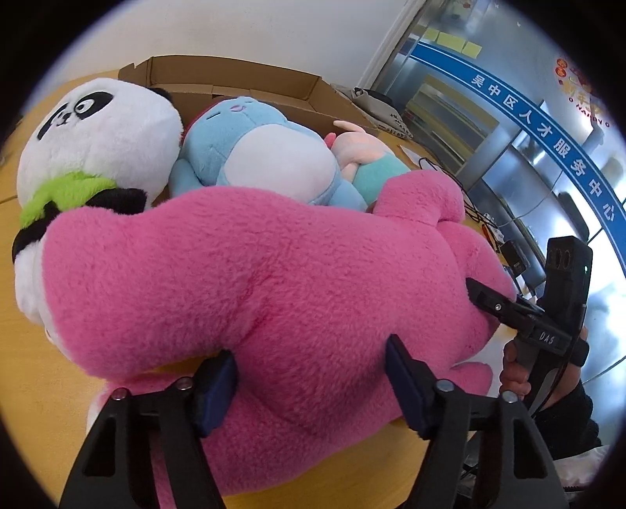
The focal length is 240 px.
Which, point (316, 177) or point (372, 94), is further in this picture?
point (372, 94)

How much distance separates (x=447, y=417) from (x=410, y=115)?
1090mm

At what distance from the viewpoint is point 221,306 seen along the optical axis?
83 millimetres

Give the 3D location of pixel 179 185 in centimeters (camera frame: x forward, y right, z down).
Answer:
(17.5, -11.7, -7.4)

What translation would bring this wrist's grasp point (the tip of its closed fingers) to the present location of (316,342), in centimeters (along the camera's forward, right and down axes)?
(-4.0, 0.1, -0.7)

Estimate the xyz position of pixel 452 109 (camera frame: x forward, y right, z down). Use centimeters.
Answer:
(63.6, 50.7, -59.8)

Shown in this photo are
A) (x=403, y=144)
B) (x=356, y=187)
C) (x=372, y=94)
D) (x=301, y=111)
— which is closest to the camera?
(x=356, y=187)

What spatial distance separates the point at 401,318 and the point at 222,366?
84 mm

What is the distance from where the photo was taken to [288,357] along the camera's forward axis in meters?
0.09

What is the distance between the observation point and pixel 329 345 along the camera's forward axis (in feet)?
0.30

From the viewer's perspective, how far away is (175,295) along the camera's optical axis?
7.3 cm

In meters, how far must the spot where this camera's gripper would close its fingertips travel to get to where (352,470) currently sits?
0.12

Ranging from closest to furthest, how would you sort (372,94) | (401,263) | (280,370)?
(280,370) < (401,263) < (372,94)

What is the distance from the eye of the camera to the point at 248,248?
0.285ft

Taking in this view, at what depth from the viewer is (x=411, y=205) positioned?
15.6cm

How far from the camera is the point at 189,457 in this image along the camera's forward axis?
0.136 ft

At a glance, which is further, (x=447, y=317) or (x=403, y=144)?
(x=403, y=144)

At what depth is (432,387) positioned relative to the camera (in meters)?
0.07

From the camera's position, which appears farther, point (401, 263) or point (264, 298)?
point (401, 263)

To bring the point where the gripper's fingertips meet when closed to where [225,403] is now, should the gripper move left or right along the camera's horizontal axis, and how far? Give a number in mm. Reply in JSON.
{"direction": "left", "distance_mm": 35}

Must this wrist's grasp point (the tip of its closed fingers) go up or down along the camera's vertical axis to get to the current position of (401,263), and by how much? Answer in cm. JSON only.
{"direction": "up", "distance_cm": 3.9}

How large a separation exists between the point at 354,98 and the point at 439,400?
81.2 centimetres

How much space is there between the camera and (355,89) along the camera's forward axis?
2.523 ft

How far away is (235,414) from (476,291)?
169mm

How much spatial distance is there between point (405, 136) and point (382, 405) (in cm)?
82.0

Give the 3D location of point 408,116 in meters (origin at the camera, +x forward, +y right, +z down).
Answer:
(0.820, 0.397, -0.657)

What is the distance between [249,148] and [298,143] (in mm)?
41
